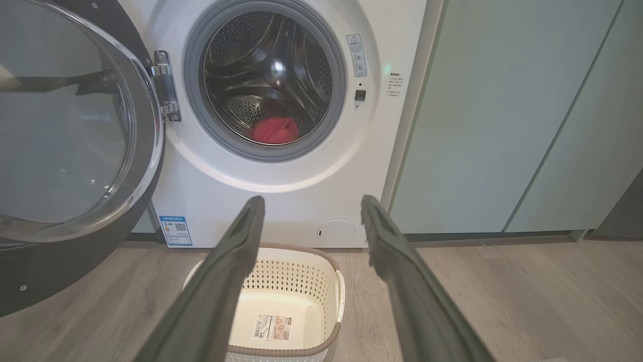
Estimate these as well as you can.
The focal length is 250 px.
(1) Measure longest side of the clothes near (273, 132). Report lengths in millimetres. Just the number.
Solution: 112
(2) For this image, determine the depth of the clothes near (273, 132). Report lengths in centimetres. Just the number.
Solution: 57.9
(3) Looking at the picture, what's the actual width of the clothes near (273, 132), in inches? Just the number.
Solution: 2.6
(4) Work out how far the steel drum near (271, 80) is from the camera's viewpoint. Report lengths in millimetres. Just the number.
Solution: 523
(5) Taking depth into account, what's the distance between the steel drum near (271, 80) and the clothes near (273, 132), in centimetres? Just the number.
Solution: 11.6
